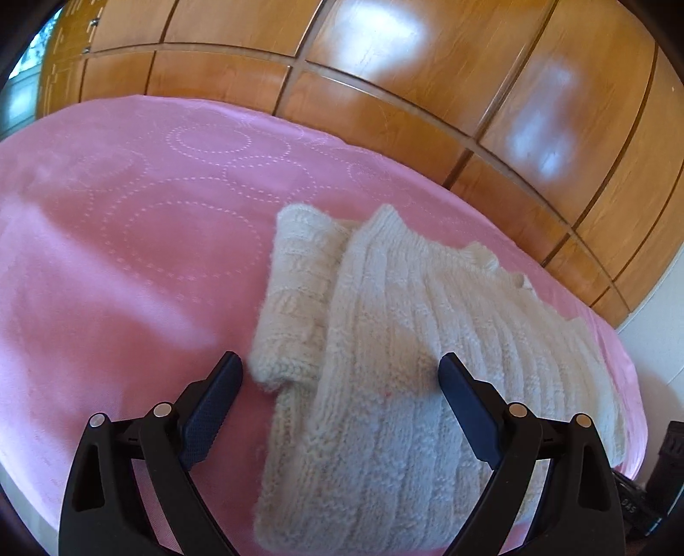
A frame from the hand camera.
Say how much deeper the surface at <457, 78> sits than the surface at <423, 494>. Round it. 27 centimetres
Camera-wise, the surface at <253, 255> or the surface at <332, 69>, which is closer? the surface at <253, 255>
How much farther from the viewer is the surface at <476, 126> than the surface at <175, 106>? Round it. 10 centimetres
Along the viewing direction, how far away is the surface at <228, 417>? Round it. 9 centimetres
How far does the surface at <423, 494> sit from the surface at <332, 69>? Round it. 58 centimetres
